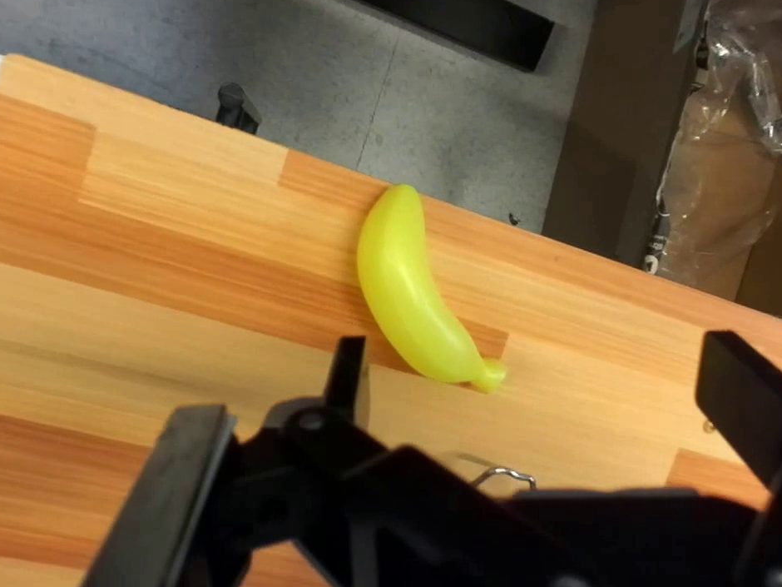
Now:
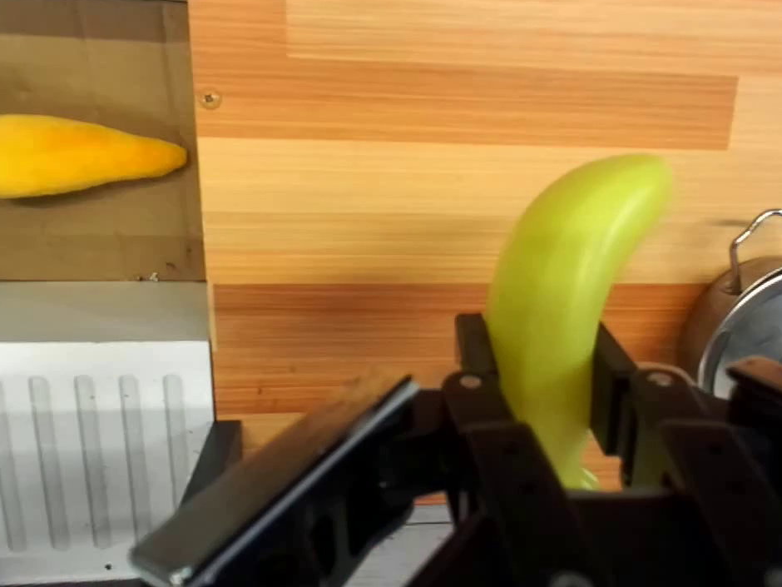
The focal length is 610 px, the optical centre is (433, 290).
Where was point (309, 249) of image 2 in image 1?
[45, 388]
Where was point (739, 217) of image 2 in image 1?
[488, 457]
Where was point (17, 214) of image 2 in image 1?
out of view
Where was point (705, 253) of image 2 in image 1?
hidden
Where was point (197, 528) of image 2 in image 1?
on the gripper
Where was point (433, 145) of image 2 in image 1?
[206, 320]
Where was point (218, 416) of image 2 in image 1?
out of view
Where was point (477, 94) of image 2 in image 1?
[263, 285]
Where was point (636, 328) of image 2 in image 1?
hidden
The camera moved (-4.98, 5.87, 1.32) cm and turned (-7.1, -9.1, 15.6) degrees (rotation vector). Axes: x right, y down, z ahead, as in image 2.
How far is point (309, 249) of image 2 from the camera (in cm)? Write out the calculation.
Same point in image 1: (45, 388)
Lens distortion: small
Corrected for the turn = (45, 388) rotated by (7.1, 9.1, -15.6) degrees = (201, 386)
Parallax in y = 386 - 249 = 137 px
Pixels from centre = 386 - 290 = 96 px
Depth = (focal length × move down - pixels from centre × move ahead) / parallax = (610 × 5.87 - 96 × 1.32) / 137 = (3580.7 - 126.72) / 137 = 3453.98 / 137 = 25.2 cm
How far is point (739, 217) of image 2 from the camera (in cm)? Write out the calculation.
Same point in image 1: (488, 457)
Lens distortion: small
Corrected for the turn = (488, 457) rotated by (7.1, 9.1, -15.6) degrees = (618, 349)
Parallax in y = 349 - 217 = 132 px
Pixels from centre = 349 - 290 = 59 px
Depth = (focal length × move down - pixels from centre × move ahead) / parallax = (610 × 5.87 - 59 × 1.32) / 132 = (3580.7 - 77.88) / 132 = 3502.82 / 132 = 26.5 cm
